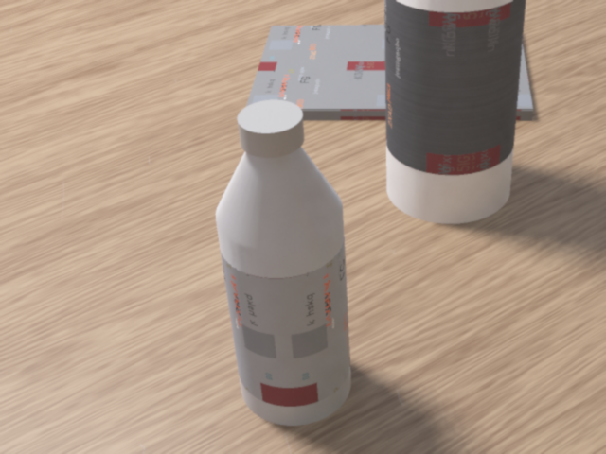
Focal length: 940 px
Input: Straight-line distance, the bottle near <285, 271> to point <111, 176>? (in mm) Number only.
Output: 313
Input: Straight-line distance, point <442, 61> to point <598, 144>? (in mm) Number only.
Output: 200
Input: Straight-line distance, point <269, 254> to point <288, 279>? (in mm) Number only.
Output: 17
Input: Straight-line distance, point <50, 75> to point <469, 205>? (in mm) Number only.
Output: 429
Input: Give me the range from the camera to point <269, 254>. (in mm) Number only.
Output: 440
